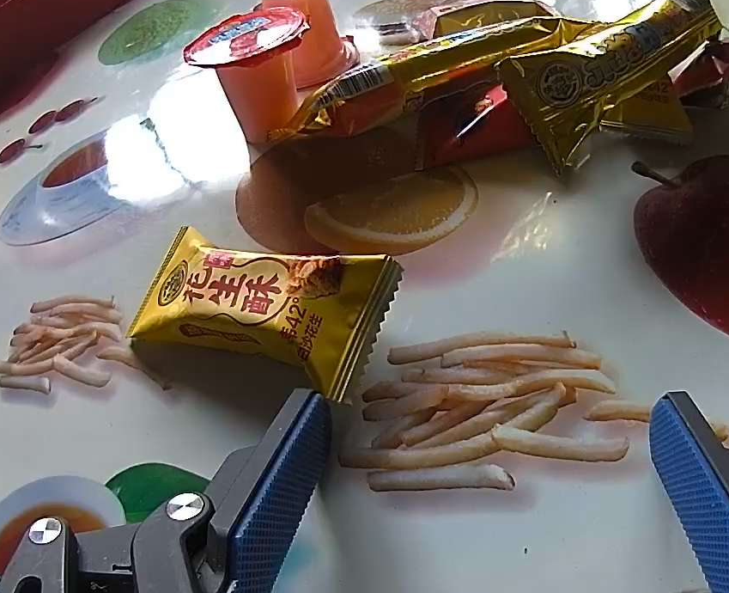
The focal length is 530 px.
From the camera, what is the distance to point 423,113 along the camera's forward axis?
185mm

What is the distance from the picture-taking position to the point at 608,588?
3.66 inches

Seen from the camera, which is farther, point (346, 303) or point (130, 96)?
point (130, 96)

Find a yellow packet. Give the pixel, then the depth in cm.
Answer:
[262, 308], 12.8 cm

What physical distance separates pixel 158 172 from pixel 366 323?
0.12 meters

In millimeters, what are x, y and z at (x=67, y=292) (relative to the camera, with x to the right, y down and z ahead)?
(-110, 0, 172)

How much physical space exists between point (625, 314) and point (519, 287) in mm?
31

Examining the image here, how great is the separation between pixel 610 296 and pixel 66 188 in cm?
22.3

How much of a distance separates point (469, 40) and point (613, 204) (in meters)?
0.08

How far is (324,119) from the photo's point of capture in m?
0.17

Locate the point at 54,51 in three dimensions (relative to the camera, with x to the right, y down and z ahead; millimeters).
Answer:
(-250, -175, 323)

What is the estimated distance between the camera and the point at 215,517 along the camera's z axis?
7.8cm

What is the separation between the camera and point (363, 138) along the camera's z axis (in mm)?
189

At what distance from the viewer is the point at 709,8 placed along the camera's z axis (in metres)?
0.15

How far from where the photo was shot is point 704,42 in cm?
15.2

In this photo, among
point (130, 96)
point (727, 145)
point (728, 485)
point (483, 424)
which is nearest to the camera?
point (728, 485)

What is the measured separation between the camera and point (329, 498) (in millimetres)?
118

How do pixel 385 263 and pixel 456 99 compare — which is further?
pixel 456 99
